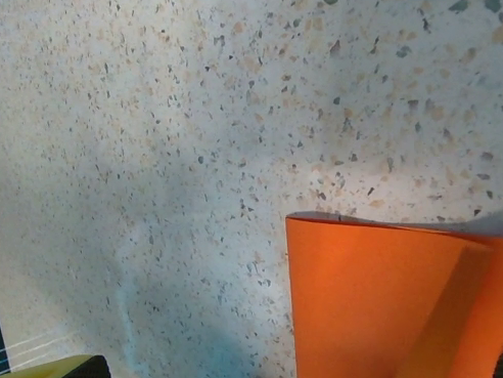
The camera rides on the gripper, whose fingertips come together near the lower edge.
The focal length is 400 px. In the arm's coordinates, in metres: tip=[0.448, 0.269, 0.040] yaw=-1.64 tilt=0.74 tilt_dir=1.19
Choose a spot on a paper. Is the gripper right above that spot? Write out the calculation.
Paper: pixel (408, 335)
Where the gripper would land: (369, 327)
Gap right in the picture ~ 0.012 m
Gap up in the picture ~ 0.002 m
Picture right, in the arm's axes = (cos(yaw), sin(yaw)) = (cos(-1.64), sin(-1.64)) = (-0.069, -0.998)
Picture up, in the arm's axes = (-sin(yaw), cos(yaw)) = (0.998, -0.069)
Move = gap right * picture right + gap up * picture up = 0.012 * (-0.069, -0.998) + 0.002 * (0.998, -0.069) = (0.001, -0.012) m
Goal = tip + move = (0.448, 0.269) + (0.001, -0.012) = (0.449, 0.257) m
Distance to move = sqrt(0.001**2 + (-0.012)**2) = 0.012 m
Lined up (within 0.02 m)? 0.012 < 0.02, so yes
